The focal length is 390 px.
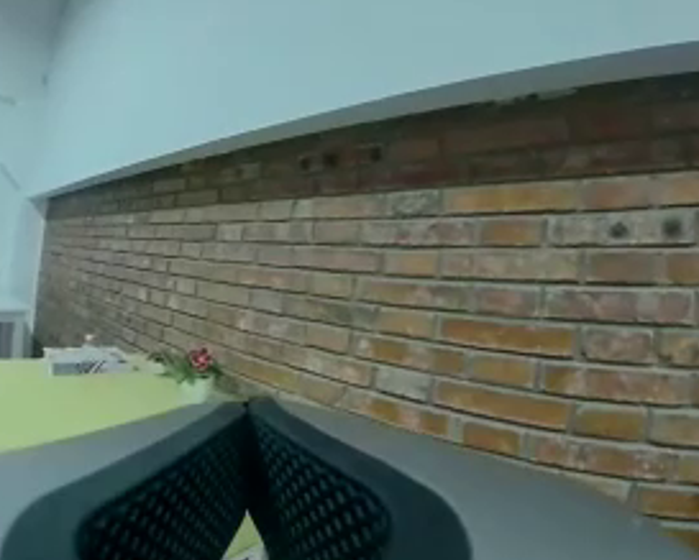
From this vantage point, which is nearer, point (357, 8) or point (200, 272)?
point (357, 8)

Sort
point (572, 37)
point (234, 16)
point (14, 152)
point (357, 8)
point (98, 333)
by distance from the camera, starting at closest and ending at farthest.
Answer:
point (572, 37) < point (357, 8) < point (234, 16) < point (98, 333) < point (14, 152)

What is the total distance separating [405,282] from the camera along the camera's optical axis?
786 mm

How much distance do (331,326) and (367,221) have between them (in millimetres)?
243

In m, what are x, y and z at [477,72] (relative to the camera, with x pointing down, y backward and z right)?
(-0.317, -0.568, 0.216)

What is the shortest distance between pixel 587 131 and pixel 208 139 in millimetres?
844

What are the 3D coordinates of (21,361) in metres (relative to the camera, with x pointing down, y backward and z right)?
(0.285, -0.889, -0.939)

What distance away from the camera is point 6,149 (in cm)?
193.0

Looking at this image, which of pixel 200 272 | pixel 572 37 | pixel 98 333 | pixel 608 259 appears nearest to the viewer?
pixel 572 37

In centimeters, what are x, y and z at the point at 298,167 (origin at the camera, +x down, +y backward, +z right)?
(-28.1, -93.9, -12.2)

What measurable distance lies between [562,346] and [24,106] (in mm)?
3266

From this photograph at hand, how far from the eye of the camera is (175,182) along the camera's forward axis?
1.231m

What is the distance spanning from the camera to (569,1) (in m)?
0.485

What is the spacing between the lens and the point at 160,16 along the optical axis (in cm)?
112.5

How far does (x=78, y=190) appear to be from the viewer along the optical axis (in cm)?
177.8

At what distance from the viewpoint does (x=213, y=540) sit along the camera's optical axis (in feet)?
0.318

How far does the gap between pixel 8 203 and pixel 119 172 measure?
164.9cm

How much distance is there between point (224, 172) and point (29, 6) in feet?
8.899

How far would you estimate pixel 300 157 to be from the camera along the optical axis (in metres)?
0.933

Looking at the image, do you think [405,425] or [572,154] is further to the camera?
[405,425]

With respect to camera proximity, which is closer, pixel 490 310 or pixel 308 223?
pixel 490 310

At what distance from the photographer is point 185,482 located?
83mm

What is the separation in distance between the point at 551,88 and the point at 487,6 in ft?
0.555
